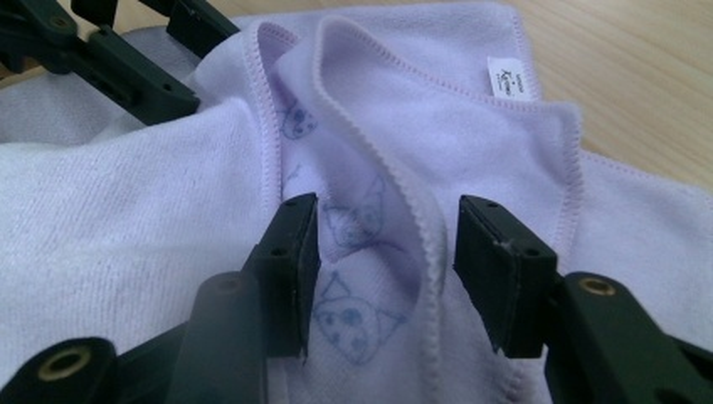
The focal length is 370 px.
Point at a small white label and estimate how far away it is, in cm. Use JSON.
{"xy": [508, 79], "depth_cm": 17.3}
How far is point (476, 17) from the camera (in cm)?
18.5
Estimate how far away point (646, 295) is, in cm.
11.1
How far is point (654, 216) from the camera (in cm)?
13.2
